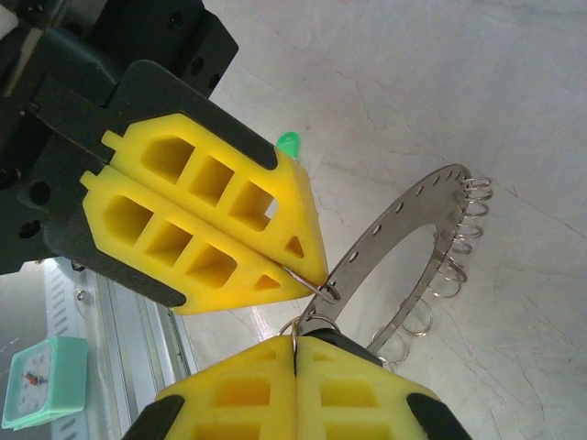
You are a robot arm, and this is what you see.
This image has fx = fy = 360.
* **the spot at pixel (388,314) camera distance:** 0.23 m
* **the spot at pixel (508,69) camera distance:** 0.26 m
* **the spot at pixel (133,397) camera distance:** 0.29 m
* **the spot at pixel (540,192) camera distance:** 0.22 m
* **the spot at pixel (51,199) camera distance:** 0.09 m
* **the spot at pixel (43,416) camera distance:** 0.28 m
